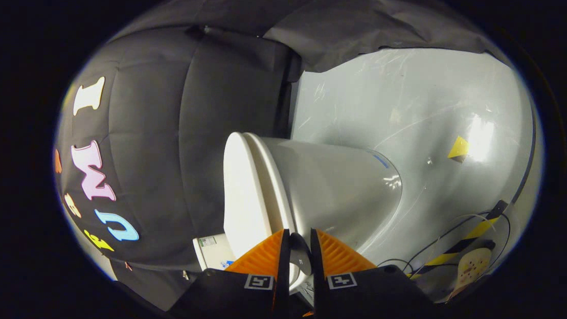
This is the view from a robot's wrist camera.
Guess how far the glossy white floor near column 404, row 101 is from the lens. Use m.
0.370

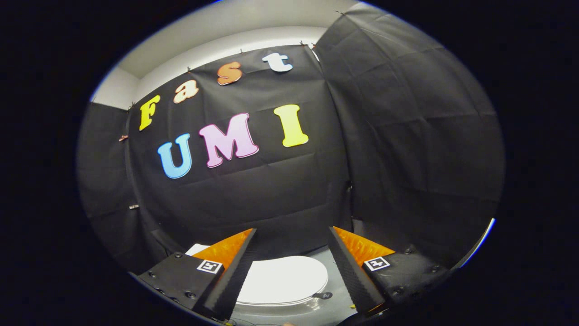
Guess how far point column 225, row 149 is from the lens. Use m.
0.870

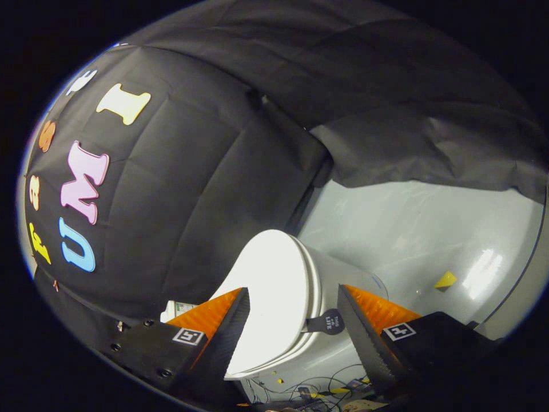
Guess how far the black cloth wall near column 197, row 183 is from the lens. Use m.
0.699

